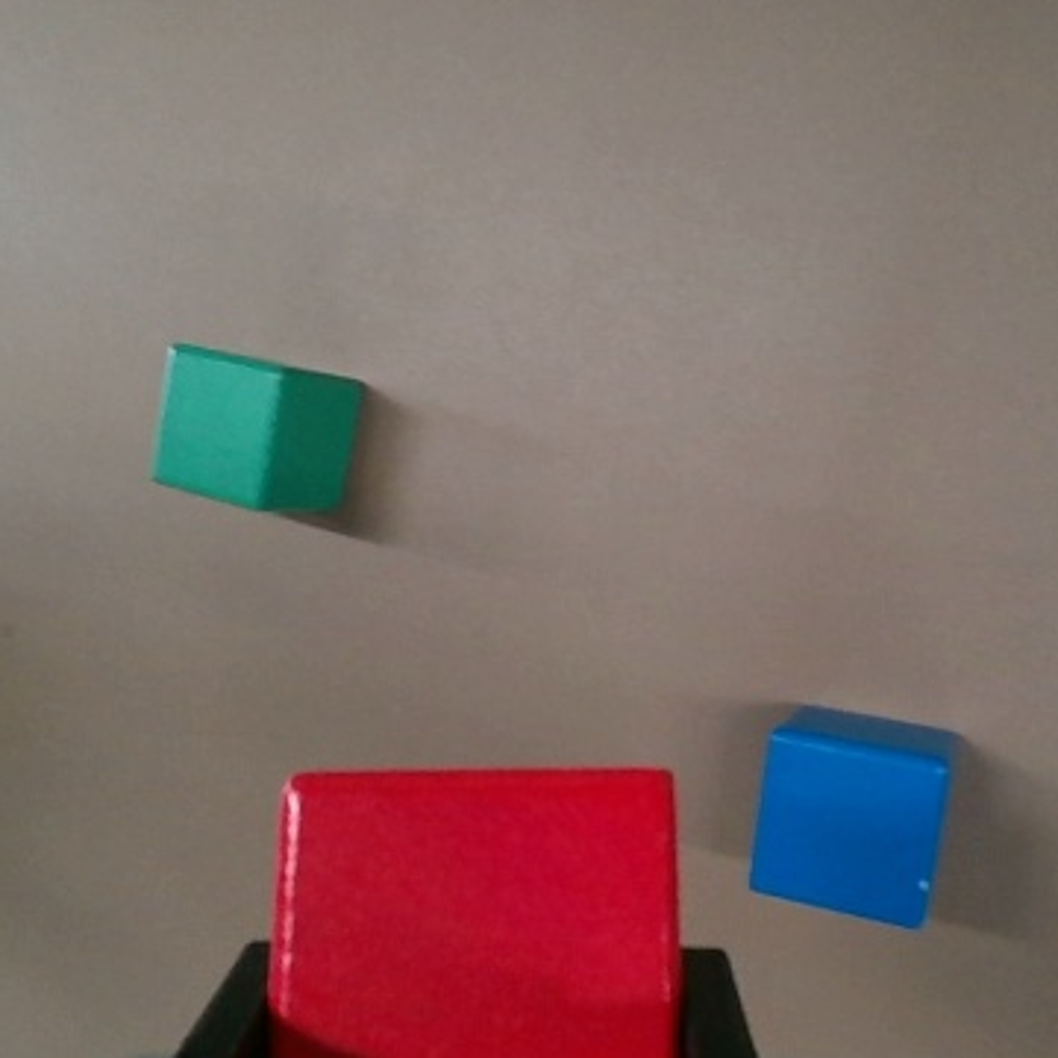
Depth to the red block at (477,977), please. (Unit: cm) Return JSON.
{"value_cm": 13.3}
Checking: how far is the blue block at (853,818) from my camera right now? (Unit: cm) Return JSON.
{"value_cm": 31.3}
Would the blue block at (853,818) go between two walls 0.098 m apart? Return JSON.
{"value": true}
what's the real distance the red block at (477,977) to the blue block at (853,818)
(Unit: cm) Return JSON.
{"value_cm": 20.2}
